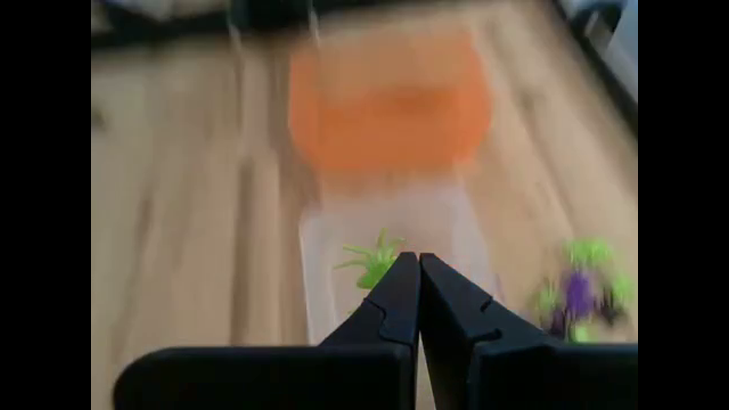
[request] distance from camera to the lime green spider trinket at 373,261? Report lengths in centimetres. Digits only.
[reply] 32.7
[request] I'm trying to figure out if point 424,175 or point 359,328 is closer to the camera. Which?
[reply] point 359,328
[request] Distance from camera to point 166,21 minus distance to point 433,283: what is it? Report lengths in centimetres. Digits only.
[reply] 42.4
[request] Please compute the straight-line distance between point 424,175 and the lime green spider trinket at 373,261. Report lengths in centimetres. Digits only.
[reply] 10.3
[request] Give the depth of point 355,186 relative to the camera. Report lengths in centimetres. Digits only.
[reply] 37.1
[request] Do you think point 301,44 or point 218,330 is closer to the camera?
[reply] point 218,330
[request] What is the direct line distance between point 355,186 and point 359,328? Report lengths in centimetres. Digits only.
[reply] 31.0
